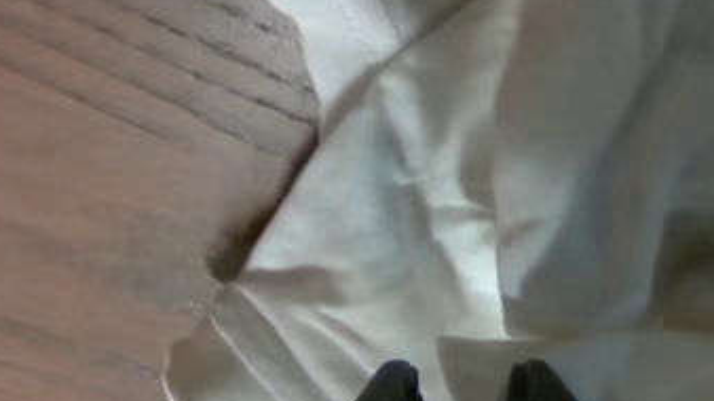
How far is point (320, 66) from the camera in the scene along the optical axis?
0.372ft

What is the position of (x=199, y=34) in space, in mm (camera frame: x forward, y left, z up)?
(117, 25, 27)

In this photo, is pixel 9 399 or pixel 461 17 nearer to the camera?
pixel 461 17

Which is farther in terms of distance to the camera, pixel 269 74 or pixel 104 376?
pixel 104 376

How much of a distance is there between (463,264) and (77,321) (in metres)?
0.10

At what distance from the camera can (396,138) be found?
109 mm

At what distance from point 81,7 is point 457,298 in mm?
79

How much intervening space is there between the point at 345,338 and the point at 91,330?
8.0cm

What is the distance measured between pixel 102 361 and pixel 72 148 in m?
0.07

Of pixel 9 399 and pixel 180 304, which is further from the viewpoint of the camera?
pixel 9 399

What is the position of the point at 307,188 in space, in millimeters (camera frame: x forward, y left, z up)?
(114, 7, 2)

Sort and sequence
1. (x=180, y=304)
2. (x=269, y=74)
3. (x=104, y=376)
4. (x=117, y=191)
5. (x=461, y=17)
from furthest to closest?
1. (x=104, y=376)
2. (x=180, y=304)
3. (x=117, y=191)
4. (x=269, y=74)
5. (x=461, y=17)

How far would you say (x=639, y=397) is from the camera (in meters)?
0.10

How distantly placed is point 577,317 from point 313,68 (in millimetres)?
58

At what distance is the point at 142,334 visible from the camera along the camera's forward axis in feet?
0.56

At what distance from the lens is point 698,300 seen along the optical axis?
4.14 inches

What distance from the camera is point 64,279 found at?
16.3cm

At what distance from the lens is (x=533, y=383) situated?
82mm

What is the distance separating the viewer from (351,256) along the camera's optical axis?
115mm

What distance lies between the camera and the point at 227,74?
0.12 metres

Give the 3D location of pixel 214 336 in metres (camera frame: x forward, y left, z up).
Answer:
(0.130, 0.025, -0.024)

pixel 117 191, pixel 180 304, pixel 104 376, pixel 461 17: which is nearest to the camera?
pixel 461 17
